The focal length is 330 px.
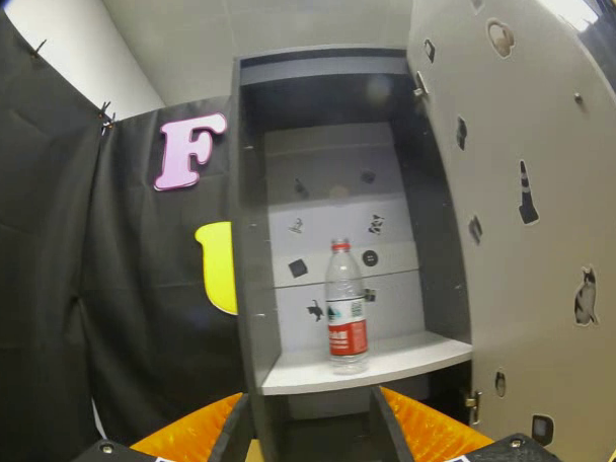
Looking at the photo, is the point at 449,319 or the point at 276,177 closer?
the point at 449,319

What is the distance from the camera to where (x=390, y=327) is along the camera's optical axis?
0.745 meters

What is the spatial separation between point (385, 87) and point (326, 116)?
192mm

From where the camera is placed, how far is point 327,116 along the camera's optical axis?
2.581ft

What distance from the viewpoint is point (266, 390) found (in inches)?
17.59

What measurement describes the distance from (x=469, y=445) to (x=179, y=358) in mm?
1076

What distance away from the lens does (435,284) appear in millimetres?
652

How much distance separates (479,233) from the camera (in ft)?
1.443

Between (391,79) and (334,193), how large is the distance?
0.355 meters

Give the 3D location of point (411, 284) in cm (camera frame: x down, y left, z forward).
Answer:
(15.0, -25.9, 76.5)

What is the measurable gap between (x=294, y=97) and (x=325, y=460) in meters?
0.873

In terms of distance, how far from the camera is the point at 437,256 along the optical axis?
0.630 metres

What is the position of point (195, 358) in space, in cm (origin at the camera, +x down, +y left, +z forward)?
(48.1, 37.8, 95.4)

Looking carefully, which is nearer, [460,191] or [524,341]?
[524,341]

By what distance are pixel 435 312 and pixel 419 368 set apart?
0.728 ft

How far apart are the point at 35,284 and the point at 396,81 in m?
1.326

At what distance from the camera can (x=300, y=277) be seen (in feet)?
2.549

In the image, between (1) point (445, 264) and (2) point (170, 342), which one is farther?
(2) point (170, 342)

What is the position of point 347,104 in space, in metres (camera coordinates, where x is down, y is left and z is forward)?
(-0.346, -0.094, 0.720)

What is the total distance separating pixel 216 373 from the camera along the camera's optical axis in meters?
0.941

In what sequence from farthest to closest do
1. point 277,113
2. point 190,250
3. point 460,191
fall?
point 190,250
point 277,113
point 460,191

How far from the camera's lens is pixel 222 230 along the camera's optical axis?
3.374ft

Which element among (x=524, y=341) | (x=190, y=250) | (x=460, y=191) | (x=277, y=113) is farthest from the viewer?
(x=190, y=250)
